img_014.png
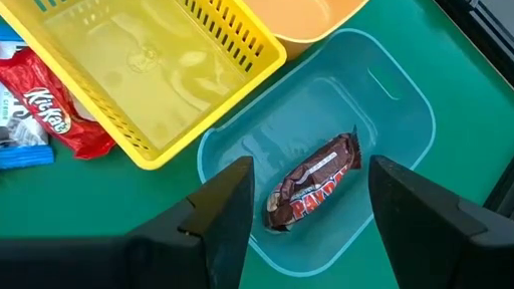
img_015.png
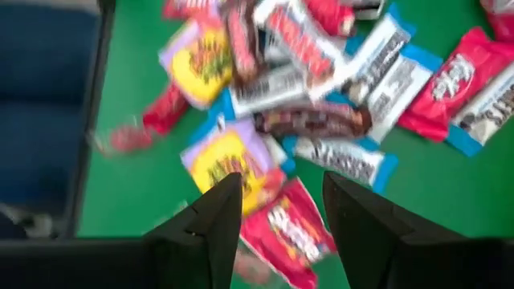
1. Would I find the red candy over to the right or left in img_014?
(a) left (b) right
a
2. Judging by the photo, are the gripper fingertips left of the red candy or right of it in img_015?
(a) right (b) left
b
